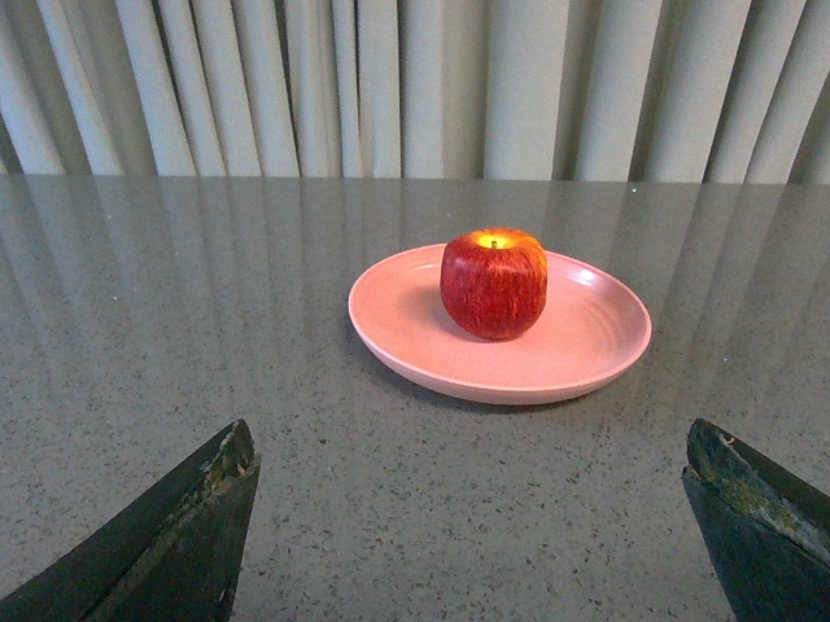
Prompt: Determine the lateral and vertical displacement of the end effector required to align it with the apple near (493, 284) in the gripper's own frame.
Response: right by 3.8 centimetres, then down by 6.7 centimetres

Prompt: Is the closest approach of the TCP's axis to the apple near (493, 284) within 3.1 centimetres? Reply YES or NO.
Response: NO

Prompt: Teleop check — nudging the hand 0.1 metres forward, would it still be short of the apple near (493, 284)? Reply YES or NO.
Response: YES

